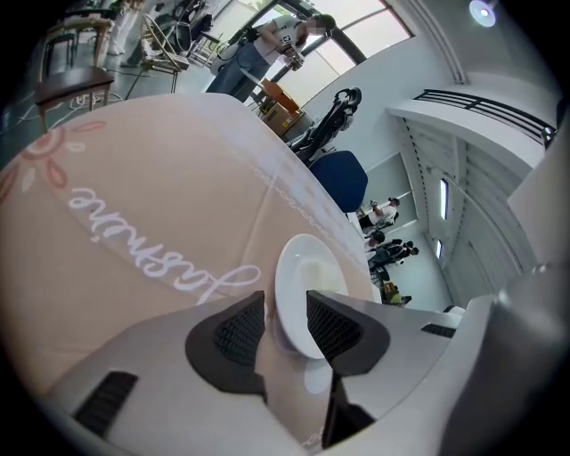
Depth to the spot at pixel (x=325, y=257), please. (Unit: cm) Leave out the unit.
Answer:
20.2
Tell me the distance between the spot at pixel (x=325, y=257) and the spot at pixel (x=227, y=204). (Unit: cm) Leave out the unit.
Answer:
15.8
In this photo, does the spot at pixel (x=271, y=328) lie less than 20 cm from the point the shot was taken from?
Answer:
yes
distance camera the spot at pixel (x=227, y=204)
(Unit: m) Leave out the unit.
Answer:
0.120
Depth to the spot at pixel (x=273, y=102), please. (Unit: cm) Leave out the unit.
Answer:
222.7
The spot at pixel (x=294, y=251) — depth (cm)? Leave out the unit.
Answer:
15.7
